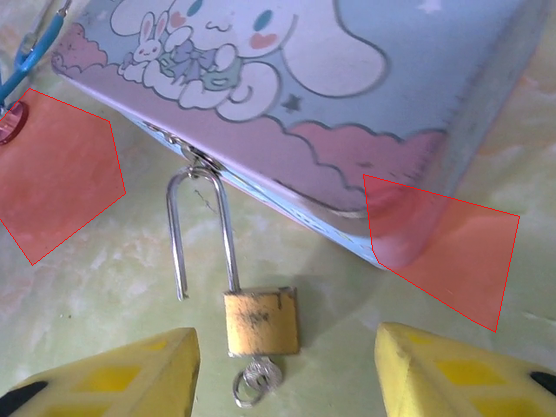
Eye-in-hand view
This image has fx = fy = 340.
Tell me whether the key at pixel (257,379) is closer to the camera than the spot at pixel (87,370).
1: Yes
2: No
2
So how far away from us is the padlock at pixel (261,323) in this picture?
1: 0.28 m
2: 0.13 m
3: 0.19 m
2
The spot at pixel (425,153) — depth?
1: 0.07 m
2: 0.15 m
1
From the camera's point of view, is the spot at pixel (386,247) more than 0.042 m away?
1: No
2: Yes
2
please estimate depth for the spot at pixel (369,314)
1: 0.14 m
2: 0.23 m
1
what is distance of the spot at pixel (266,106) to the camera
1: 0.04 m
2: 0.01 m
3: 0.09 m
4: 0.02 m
3
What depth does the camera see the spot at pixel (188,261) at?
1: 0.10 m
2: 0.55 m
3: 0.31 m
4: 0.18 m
4
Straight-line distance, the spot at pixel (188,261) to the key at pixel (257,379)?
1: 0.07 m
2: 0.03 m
1
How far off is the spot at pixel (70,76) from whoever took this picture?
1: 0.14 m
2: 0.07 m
1
